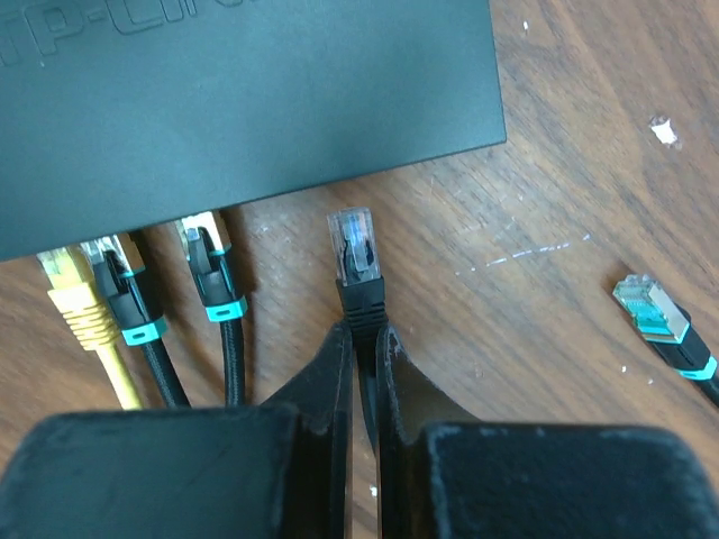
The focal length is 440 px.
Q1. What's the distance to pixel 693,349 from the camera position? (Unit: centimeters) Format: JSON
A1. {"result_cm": 14.0}

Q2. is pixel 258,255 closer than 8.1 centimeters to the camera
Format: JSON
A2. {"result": false}

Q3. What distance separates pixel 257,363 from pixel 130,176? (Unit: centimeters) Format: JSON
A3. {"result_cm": 7.5}

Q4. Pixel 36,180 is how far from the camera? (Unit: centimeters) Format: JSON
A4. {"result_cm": 11.2}

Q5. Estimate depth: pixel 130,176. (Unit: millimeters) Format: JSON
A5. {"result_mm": 112}

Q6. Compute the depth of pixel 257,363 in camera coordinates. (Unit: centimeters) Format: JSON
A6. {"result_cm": 15.6}

